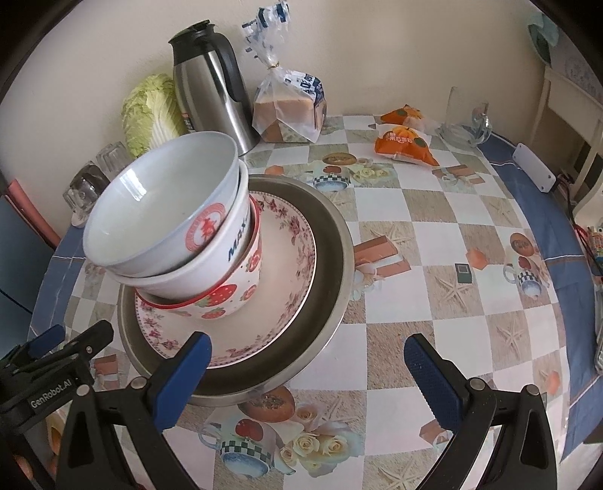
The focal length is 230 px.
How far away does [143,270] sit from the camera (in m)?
0.092

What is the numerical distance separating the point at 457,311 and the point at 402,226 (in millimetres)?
117

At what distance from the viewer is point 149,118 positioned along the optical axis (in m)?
0.283

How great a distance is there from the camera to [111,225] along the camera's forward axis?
118 mm

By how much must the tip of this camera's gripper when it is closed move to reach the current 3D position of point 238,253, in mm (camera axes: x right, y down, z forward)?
(-42, -44, 6)

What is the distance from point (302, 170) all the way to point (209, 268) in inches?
10.39

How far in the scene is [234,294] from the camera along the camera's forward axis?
0.147m

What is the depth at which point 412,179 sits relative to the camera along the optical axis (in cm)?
29.6

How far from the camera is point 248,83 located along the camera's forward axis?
0.366 metres

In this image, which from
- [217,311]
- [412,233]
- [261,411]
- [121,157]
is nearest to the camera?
[217,311]

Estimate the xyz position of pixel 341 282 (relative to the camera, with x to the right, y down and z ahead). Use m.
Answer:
(0.025, 0.012, 0.161)

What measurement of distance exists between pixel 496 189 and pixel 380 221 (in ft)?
0.784

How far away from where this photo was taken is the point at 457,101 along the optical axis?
0.958 feet

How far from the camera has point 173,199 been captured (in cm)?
14.5

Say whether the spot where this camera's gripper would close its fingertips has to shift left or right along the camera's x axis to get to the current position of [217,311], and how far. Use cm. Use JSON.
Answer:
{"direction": "left", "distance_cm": 6.2}

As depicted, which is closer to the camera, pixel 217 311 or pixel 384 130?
pixel 217 311

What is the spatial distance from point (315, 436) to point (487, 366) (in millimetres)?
177

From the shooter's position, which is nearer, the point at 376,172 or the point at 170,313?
the point at 170,313

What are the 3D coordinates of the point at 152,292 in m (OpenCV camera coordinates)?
(-0.088, 0.015, 0.110)

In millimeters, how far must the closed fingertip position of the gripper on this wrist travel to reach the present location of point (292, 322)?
26

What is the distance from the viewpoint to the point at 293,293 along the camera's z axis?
0.602 feet

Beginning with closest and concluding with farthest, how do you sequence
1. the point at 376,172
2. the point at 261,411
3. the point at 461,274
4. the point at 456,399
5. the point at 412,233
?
1. the point at 456,399
2. the point at 261,411
3. the point at 461,274
4. the point at 412,233
5. the point at 376,172

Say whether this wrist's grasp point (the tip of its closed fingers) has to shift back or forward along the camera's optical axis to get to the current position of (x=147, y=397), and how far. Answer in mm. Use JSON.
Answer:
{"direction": "back", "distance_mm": 73}

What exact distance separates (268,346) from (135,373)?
0.646 ft

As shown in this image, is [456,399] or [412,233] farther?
[412,233]

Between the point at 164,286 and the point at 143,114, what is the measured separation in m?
0.395

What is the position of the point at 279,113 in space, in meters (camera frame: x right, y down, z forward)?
(-0.042, -0.246, 0.314)
